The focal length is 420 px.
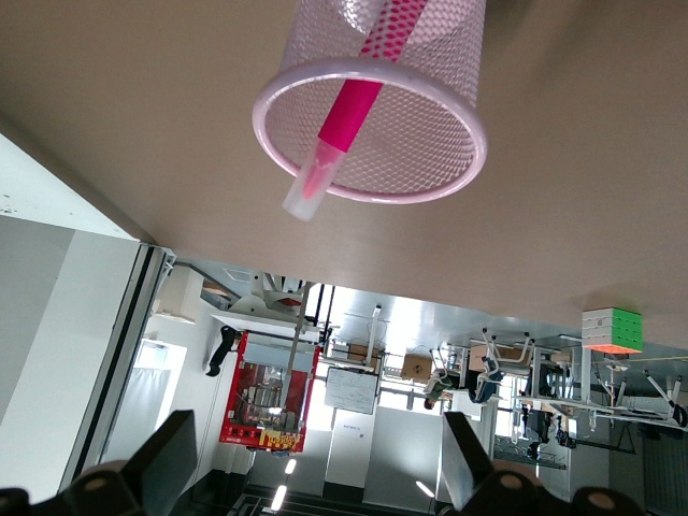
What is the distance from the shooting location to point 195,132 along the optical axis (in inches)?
13.56

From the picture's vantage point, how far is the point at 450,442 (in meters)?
0.133

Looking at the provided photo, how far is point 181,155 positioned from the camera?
1.271ft

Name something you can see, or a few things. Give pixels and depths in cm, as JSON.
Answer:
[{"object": "pink cup", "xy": [371, 134], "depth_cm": 20.1}]

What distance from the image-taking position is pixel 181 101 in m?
0.306

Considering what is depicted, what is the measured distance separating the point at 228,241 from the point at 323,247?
0.502 ft

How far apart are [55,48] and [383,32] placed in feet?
0.863

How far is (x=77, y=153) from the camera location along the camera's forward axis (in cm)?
42.3

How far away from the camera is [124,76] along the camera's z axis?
28.8 cm

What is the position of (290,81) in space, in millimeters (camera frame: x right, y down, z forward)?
(-17, -55, 125)

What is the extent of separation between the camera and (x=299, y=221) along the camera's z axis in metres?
0.502

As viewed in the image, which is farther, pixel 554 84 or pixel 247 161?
pixel 247 161

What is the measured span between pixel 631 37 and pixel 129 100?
1.063 ft

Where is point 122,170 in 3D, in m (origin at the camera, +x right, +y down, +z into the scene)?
(-0.242, -0.099, 0.445)

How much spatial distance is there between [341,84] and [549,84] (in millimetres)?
126

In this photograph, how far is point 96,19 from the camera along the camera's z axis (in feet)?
0.790

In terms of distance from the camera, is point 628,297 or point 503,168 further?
point 628,297

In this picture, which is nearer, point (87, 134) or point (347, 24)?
point (347, 24)
